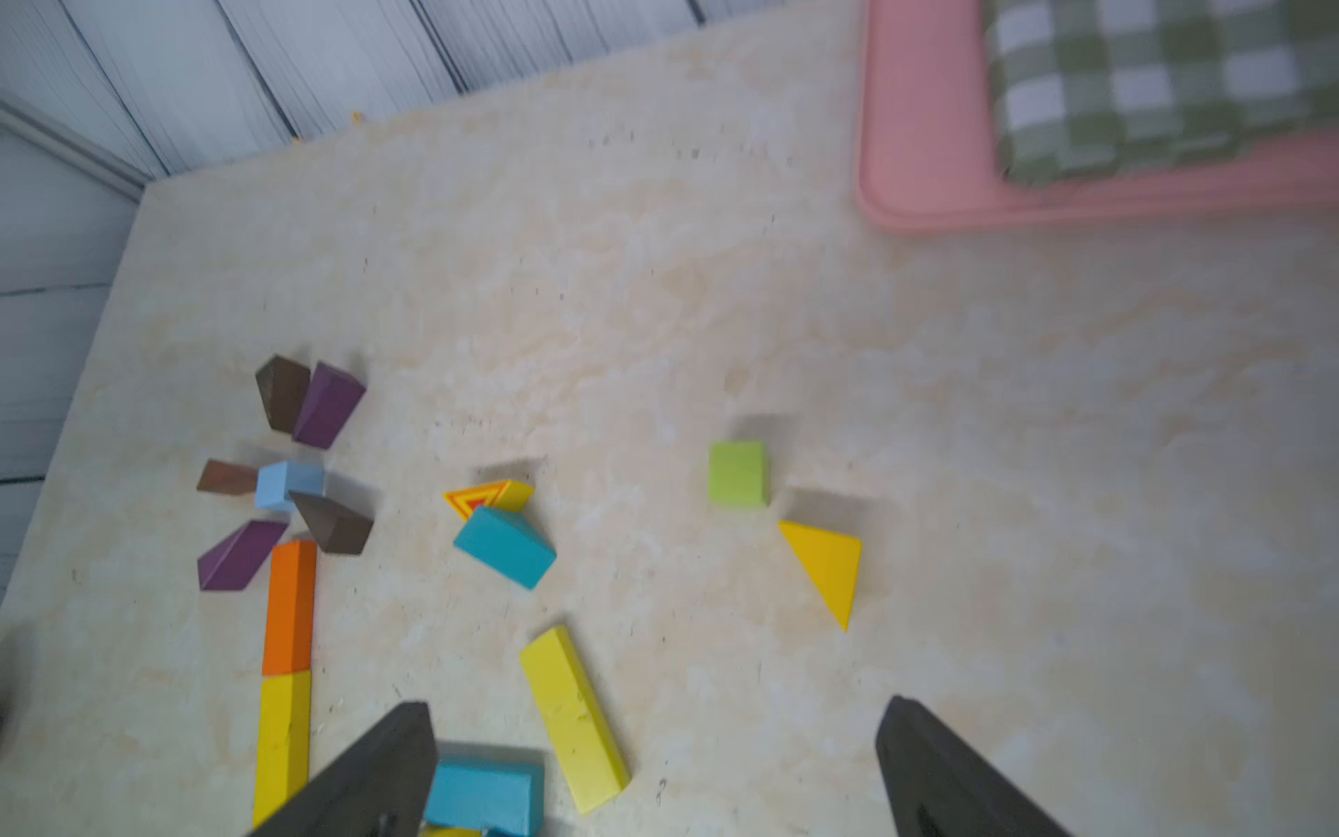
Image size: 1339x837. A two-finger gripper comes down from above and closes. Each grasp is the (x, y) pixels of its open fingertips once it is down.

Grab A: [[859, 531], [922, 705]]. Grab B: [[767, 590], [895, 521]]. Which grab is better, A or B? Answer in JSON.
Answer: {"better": "B", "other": "slips"}

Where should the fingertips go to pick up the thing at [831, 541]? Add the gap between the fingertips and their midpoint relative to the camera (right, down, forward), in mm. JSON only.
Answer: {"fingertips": [[792, 587], [875, 534]], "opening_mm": 49, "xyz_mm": [90, 57, 244]}

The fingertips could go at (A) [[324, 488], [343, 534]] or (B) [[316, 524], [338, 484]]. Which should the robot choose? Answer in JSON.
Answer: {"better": "B", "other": "too_narrow"}

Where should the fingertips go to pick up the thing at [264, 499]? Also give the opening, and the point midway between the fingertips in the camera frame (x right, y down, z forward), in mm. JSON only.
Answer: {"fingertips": [[301, 533], [333, 473]], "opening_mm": 50, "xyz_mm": [-272, 43, 372]}

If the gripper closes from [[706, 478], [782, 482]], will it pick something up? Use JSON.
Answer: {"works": true}

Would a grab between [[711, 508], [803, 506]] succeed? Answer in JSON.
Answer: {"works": false, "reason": "blocked"}

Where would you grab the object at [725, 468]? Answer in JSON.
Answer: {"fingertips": [[699, 482], [789, 481]]}

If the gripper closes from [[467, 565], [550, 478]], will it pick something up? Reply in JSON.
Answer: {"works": true}

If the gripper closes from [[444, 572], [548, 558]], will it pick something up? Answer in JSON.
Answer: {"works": false, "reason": "slips"}

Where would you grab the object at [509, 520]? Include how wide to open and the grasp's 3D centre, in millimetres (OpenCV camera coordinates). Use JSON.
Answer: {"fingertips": [[464, 568], [550, 483]], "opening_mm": 79, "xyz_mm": [-101, 51, 309]}

